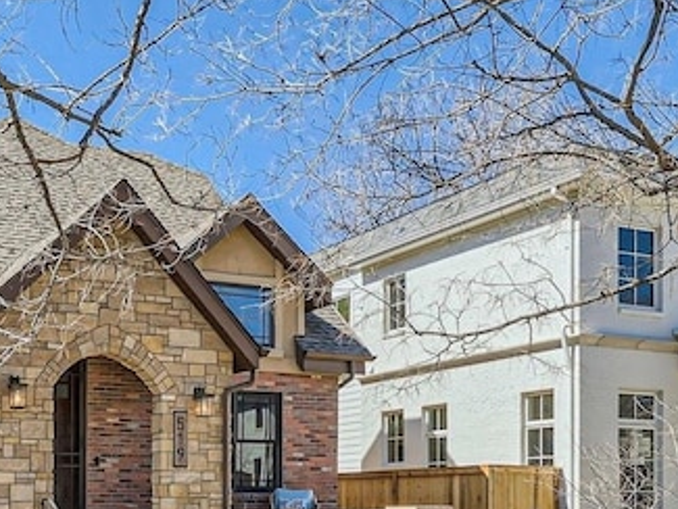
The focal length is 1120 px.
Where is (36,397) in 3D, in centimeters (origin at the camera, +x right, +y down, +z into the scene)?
(-341, 161, 1240)

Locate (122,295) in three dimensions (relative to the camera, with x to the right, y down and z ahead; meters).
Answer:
(-2.55, 0.48, 13.03)

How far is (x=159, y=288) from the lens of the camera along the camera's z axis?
13353mm

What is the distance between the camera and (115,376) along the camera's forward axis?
49.8ft

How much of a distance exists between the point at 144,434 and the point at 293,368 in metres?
2.56

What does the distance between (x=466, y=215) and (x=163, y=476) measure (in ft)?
30.0

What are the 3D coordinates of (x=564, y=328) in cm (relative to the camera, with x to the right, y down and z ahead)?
(369, 123, 1852)

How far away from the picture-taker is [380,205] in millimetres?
7607

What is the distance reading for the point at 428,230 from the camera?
69.3ft

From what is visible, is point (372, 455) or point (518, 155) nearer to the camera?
point (518, 155)

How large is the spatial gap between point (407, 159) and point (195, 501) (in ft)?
23.2

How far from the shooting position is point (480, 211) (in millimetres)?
19732

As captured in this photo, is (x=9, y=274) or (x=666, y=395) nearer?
(x=9, y=274)

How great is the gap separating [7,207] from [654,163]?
1154cm

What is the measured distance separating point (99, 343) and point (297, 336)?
14.7 ft

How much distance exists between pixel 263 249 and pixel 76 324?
4.50 meters

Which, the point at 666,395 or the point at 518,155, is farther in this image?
the point at 666,395

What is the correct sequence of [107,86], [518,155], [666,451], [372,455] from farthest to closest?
[372,455] > [666,451] > [518,155] > [107,86]

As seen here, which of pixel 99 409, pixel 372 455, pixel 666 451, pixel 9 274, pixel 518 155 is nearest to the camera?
pixel 518 155

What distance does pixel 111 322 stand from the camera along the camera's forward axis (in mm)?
12940

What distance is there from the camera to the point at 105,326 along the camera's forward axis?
1290cm

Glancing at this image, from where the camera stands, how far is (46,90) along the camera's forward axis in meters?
5.70

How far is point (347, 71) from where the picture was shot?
23.2 feet
